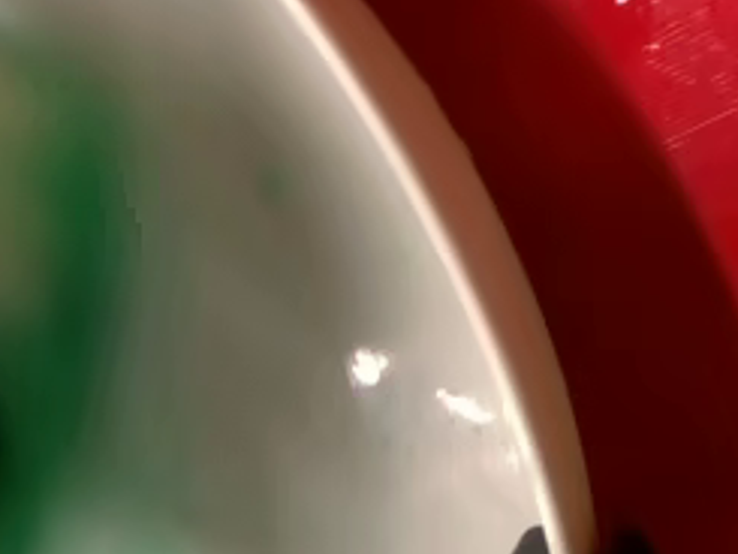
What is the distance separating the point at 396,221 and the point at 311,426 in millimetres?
28

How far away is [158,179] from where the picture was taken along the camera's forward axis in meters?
0.11

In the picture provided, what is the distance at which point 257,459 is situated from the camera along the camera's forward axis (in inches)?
4.66

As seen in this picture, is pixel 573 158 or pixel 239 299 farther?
pixel 239 299

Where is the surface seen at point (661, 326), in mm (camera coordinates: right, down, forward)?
(27, 5, 88)

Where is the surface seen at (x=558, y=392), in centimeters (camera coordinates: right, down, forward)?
(1.8, 1.1, 9.4)

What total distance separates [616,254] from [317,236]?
0.03m

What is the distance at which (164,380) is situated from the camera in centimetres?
12.1

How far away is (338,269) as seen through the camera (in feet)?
0.34

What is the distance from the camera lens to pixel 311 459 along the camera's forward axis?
0.376 feet

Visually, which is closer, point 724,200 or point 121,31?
point 724,200

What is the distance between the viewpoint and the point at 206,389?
0.12 meters

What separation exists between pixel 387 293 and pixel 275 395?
0.02 meters

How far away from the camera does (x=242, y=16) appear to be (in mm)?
98

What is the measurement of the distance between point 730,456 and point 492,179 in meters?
0.04

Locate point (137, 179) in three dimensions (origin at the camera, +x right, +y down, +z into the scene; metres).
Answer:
(-0.024, -0.011, 0.114)

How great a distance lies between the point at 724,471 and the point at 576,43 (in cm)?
4.2

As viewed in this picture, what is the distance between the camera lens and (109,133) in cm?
11.3

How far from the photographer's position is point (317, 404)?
11.1 centimetres
